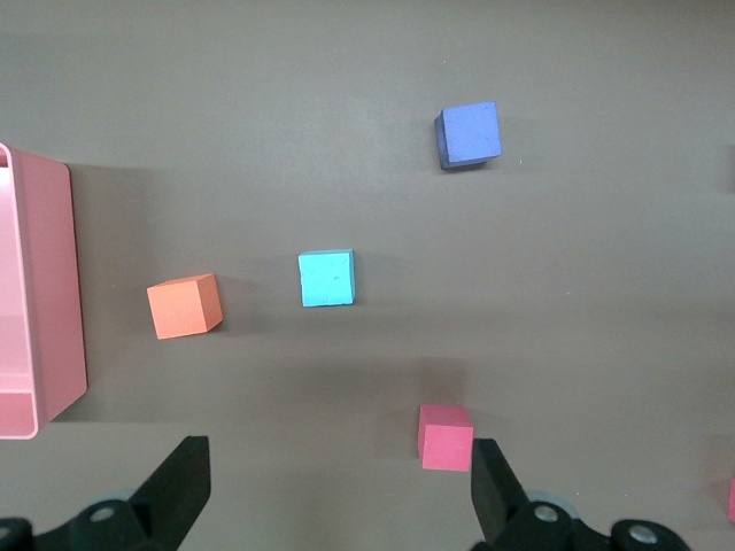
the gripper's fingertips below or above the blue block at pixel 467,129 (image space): Below
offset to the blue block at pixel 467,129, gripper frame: Right: 11.6 centimeters / up: 20.0 centimeters / forward: 34.3 centimeters
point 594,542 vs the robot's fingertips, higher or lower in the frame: Lower
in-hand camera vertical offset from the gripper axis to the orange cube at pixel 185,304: Up: 0.4 centimeters
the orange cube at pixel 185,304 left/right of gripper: Left
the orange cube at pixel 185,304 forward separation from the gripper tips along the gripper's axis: 35.0 centimeters
